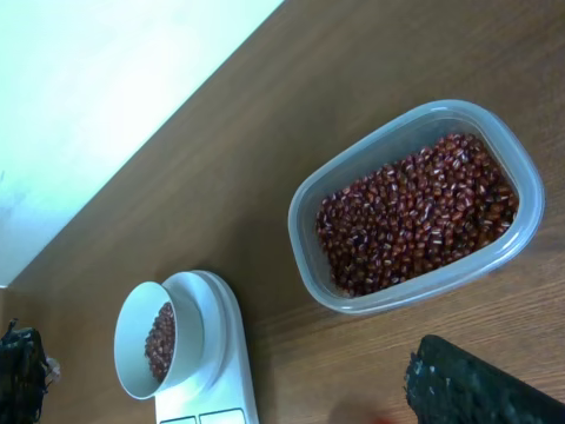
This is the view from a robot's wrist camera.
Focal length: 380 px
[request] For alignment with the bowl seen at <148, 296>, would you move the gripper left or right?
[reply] left
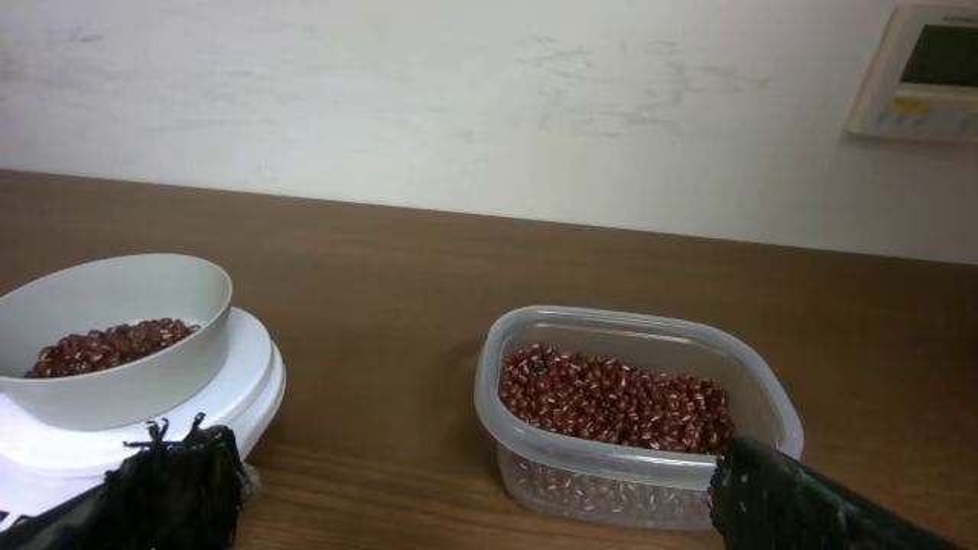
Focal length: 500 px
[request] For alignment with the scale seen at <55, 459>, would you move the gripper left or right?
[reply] left
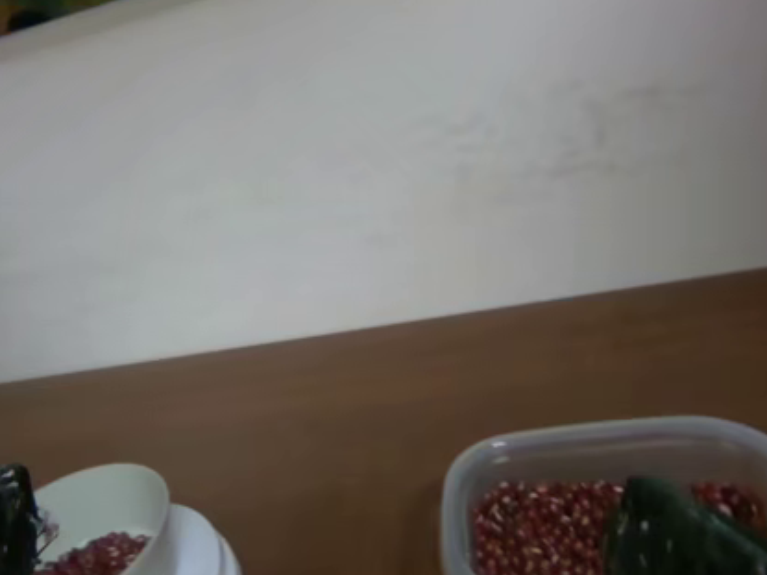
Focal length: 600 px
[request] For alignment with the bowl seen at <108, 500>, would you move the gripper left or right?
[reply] left
